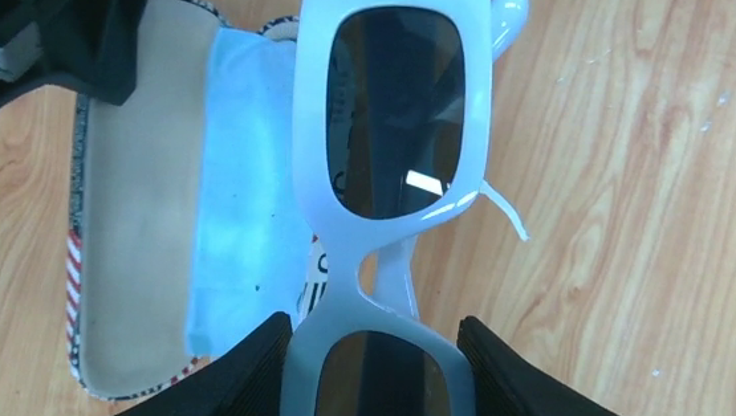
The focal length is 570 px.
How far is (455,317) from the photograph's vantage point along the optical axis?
0.233m

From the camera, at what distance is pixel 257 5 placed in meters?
0.255

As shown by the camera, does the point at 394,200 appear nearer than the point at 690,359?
Yes

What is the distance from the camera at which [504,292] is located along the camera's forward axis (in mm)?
227

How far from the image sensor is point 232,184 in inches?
9.27

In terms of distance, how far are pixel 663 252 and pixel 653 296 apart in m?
0.017

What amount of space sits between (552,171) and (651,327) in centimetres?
7.0

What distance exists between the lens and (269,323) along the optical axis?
0.395 feet

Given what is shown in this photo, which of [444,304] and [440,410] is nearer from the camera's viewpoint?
[440,410]

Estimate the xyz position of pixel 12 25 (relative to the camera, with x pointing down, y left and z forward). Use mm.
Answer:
(-29, 56, 92)

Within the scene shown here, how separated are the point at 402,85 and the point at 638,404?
0.533ft

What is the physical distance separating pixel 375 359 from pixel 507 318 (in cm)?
12.0

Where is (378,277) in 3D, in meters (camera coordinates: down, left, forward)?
(0.016, -0.002, 0.128)

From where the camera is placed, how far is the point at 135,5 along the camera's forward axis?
0.611 feet

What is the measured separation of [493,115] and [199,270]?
5.42 inches

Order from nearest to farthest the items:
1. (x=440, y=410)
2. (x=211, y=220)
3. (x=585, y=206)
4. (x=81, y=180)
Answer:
1. (x=440, y=410)
2. (x=81, y=180)
3. (x=585, y=206)
4. (x=211, y=220)

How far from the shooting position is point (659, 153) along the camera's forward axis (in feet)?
0.688

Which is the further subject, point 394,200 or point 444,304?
point 444,304

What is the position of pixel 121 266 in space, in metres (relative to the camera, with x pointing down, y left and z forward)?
(0.023, 0.095, 0.220)

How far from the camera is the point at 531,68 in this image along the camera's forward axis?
0.222m

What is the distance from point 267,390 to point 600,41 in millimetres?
179

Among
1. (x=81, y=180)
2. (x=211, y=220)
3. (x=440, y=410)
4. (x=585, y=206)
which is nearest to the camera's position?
(x=440, y=410)

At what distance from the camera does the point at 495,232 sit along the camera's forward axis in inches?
8.95
